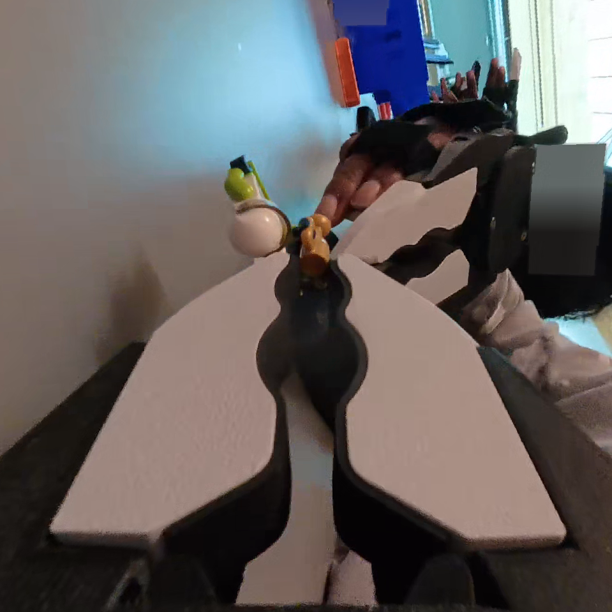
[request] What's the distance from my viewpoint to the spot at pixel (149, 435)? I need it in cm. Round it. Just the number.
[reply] 8
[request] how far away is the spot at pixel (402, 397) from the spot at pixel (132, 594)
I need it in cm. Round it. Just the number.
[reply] 5
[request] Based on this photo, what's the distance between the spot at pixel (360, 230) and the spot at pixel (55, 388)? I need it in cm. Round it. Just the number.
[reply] 14
